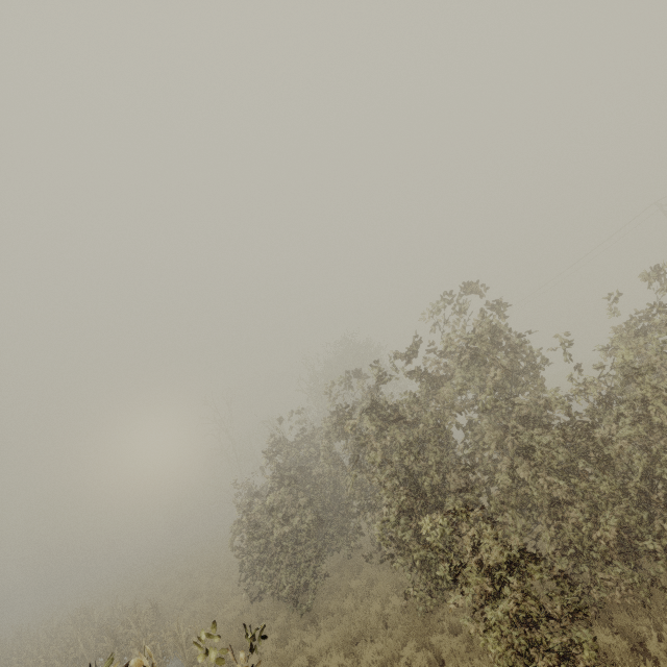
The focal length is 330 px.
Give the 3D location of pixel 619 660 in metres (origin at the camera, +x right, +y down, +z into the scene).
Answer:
(4.37, 4.99, 5.10)

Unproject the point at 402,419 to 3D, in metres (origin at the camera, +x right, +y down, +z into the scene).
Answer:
(1.73, 2.15, 8.34)

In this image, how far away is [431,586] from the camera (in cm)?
720

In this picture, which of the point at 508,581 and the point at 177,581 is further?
the point at 177,581

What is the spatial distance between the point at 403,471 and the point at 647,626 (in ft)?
16.9

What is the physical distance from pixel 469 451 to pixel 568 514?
2.17 metres

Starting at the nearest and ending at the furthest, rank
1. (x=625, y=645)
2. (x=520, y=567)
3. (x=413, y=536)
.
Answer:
(x=520, y=567), (x=625, y=645), (x=413, y=536)

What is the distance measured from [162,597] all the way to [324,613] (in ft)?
54.8

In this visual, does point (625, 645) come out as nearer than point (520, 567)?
No

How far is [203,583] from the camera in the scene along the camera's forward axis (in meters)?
20.0

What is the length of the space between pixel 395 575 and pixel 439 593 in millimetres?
3568

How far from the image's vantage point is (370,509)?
38.7 ft

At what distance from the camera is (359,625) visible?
9164 mm

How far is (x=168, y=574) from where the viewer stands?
27.9 meters

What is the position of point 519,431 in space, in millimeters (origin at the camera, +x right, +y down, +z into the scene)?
(4430, 2345, 7941)

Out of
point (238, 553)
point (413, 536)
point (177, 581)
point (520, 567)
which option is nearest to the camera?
point (520, 567)

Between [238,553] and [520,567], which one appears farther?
[238,553]

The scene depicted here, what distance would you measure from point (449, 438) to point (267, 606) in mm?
10257

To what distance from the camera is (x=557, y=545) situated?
22.0 feet

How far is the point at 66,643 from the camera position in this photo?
1541cm
